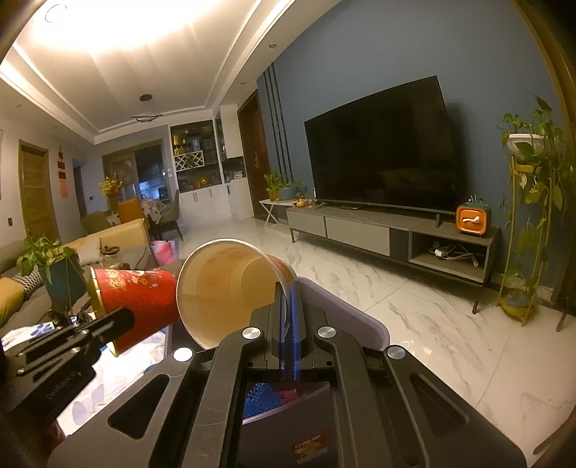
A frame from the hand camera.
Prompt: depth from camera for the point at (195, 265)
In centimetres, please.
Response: 12.7 centimetres

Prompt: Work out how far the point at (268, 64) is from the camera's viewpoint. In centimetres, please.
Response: 247.6 centimetres

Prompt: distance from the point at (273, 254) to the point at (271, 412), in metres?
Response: 2.073 metres

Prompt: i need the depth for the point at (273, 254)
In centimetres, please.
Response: 219.5 centimetres

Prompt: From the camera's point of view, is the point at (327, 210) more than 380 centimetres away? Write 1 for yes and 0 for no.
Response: 0

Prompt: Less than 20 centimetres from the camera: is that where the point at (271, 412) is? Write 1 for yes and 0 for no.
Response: 1

